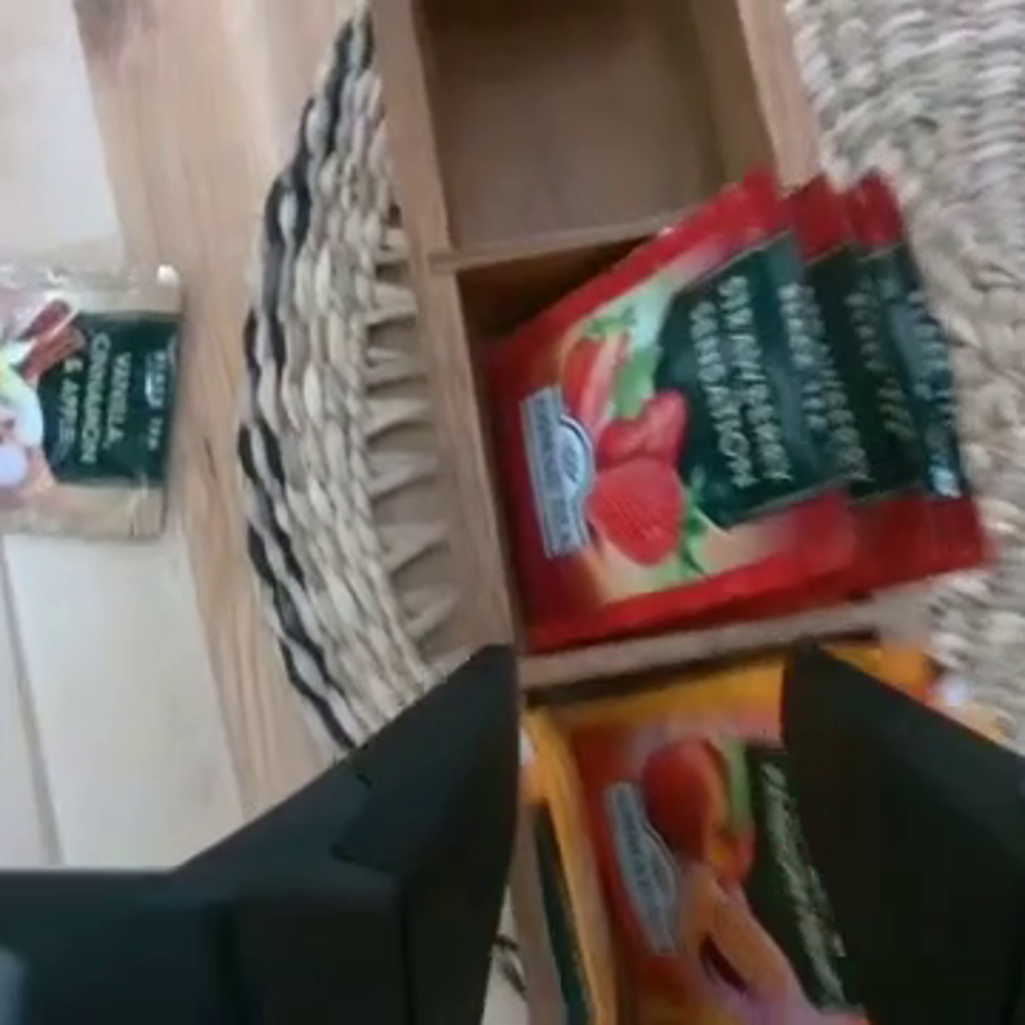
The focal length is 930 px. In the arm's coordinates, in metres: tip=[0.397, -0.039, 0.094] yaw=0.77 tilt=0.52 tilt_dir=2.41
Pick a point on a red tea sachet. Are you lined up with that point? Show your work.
Red tea sachet: pixel (679, 502)
Spot straight below the gripper: (635, 672)
Offset right in the image ≈ 0.007 m
Offset up in the image ≈ 0.028 m
Image right, in the arm's axes = (cos(yaw), sin(yaw)) = (cos(0.77), sin(0.77)) = (0.718, 0.696)
Image up, in the arm's axes = (-sin(yaw), cos(yaw)) = (-0.696, 0.718)
Move = offset right × image right + offset up × image up = 0.007 × (0.718, 0.696) + 0.028 × (-0.696, 0.718) = (-0.014, 0.025) m
New position = tip + move = (0.397, -0.039) + (-0.014, 0.025) = (0.383, -0.014) m
Length of the move = √((-0.014)² + 0.025²) = 0.029 m
Lined up (within 0.02 m)? 0.029 ≥ 0.02, so no
